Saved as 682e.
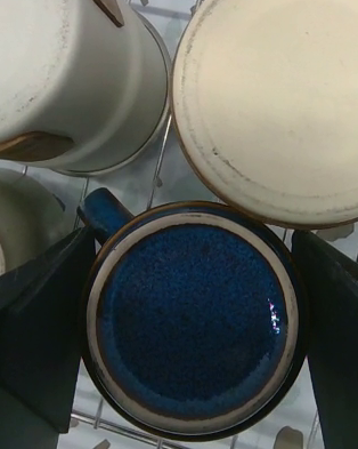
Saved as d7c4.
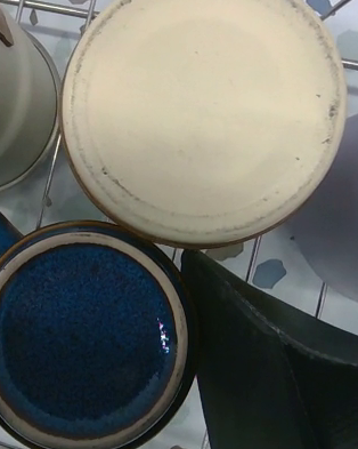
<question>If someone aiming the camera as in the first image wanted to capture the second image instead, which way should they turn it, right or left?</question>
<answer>right</answer>
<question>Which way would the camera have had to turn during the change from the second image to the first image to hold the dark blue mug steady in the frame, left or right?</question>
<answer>right</answer>
